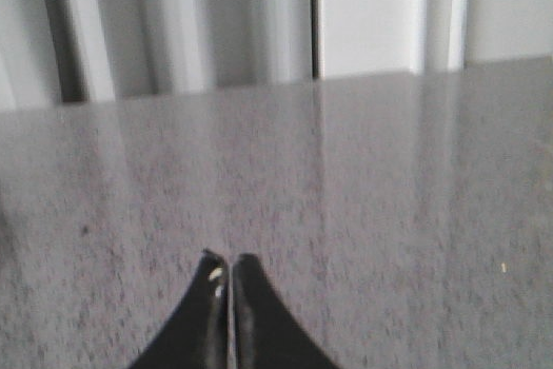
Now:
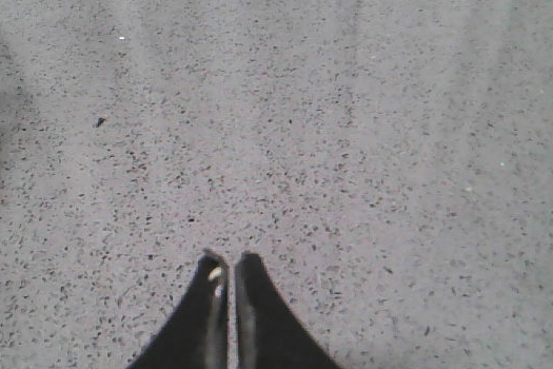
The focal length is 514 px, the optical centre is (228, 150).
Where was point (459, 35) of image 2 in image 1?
[391, 162]
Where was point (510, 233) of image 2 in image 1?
[435, 290]
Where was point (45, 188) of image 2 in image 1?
[31, 279]
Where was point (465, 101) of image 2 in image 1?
[396, 204]
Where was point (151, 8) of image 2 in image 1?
[135, 154]
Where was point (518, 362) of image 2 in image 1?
out of view
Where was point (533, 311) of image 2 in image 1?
[457, 343]
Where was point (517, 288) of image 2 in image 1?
[443, 328]
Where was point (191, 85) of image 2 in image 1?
[166, 202]
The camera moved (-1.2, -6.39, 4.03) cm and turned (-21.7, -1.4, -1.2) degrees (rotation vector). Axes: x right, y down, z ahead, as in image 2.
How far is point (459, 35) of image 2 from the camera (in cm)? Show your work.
Match in image 1: (391, 162)
Lens distortion: small
Without the rotation = (391, 162) rotated by (21.7, 1.4, 1.2) degrees = (418, -38)
Parallax in y = -38 − 35 = -73 px
Pixels from centre = -38 − 150 = -188 px
Depth = (focal length × move down − pixels from centre × move ahead) / parallax = (514 × (-6.39) − (-188) × 4.03) / (-73) = (-3284.46 − (-757.64)) / (-73) = -2526.82 / (-73) = 34.6 cm
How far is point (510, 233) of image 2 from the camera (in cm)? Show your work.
Match in image 1: (435, 290)
Lens distortion: small
Without the rotation = (435, 290) rotated by (21.7, 1.4, 1.2) degrees = (442, 96)
Parallax in y = 96 − 233 = -137 px
Pixels from centre = 96 − 150 = -54 px
Depth = (focal length × move down − pixels from centre × move ahead) / parallax = (514 × (-6.39) − (-54) × 4.03) / (-137) = (-3284.46 − (-217.62)) / (-137) = -3066.84 / (-137) = 22.4 cm
